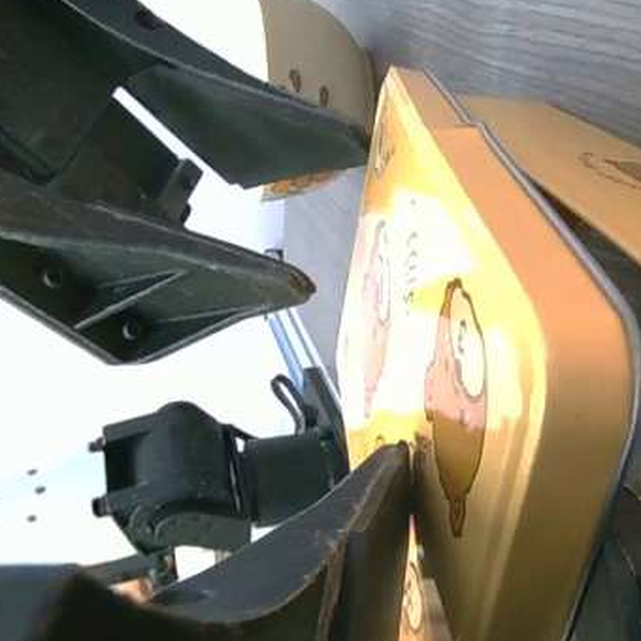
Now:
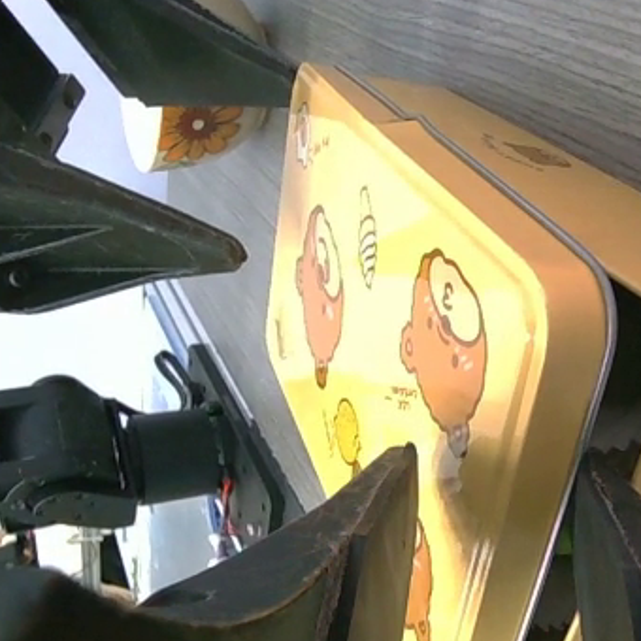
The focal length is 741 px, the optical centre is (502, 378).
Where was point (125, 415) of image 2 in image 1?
[241, 440]
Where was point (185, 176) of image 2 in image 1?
[299, 203]
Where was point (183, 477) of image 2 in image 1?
[295, 501]
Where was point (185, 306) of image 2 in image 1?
[300, 329]
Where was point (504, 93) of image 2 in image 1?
[608, 104]
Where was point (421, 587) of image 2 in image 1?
out of view
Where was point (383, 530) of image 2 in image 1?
on the gripper
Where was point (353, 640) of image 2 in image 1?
on the gripper
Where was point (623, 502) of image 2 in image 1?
on the gripper
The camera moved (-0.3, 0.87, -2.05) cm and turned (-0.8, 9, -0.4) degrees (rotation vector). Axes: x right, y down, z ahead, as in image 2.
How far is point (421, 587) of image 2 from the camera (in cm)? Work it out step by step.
Same point in image 1: out of view, so can't triangulate
Depth by eye: about 16.5 cm
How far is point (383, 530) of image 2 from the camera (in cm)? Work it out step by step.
Same point in image 1: it moves with the camera, so can't triangulate
Depth by eye: about 11.0 cm
